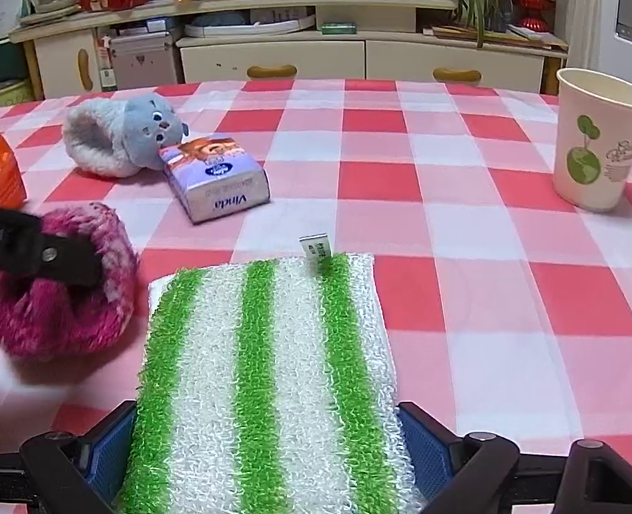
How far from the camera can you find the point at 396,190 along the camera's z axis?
11.82 inches

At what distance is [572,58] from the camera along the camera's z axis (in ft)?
3.998

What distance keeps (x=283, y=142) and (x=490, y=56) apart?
114.3cm

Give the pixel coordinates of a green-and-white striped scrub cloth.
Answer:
[262,382]

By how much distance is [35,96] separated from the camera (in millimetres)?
1438

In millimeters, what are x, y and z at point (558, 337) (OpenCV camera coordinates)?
(108, 33, 199)

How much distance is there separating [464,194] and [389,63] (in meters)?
1.119

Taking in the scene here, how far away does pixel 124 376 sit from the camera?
18.4cm

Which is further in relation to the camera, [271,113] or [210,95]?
[210,95]

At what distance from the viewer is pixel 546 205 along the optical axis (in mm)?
287

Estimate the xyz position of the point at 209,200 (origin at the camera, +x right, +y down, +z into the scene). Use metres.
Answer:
(-0.057, -0.031, 0.265)

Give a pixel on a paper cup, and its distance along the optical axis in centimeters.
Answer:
(599, 138), 25.4 centimeters

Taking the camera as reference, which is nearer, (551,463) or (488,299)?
(551,463)

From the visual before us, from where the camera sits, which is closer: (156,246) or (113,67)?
(156,246)

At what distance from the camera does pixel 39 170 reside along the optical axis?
350mm

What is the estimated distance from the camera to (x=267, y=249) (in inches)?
9.91

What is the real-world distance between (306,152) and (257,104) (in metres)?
0.117

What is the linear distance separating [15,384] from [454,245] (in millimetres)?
220

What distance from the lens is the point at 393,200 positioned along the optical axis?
28.9 centimetres
